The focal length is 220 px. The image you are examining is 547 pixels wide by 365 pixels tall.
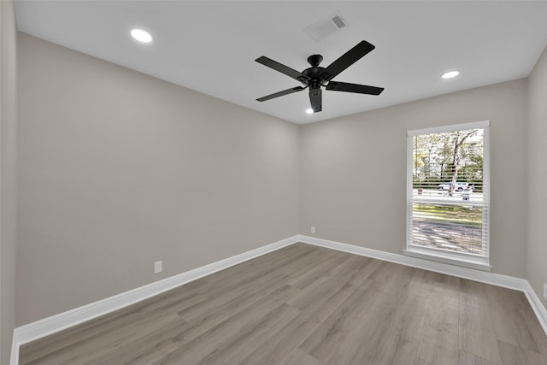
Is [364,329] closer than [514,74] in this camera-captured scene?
Yes

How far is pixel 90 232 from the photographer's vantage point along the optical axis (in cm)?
220

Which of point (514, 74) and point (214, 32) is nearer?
point (214, 32)

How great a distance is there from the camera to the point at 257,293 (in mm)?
2670

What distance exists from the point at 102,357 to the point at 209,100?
117 inches

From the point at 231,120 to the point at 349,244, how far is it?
304cm

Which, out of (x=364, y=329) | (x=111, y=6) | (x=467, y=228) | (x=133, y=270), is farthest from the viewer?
(x=467, y=228)

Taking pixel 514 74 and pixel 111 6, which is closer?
pixel 111 6

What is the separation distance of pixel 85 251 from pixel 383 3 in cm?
330

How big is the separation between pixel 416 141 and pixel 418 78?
3.59ft

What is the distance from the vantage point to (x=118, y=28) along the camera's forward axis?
185 centimetres

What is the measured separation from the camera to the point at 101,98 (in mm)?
2266

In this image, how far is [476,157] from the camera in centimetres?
297

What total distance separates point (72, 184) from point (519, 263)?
16.5 feet

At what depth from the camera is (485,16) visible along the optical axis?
1685mm

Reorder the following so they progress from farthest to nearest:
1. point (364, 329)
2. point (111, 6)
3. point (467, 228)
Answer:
1. point (467, 228)
2. point (364, 329)
3. point (111, 6)

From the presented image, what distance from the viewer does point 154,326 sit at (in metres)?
2.07

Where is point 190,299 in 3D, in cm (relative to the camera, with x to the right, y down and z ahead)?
(-95, 133, 254)

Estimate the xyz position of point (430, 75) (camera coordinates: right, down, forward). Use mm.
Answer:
(1844, -1256, 2621)

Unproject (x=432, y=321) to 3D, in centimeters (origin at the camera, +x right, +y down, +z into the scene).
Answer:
(153, 134, 215)

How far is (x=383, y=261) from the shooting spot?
365 cm

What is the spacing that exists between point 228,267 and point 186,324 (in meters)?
1.33

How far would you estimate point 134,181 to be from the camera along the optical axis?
2.49 m
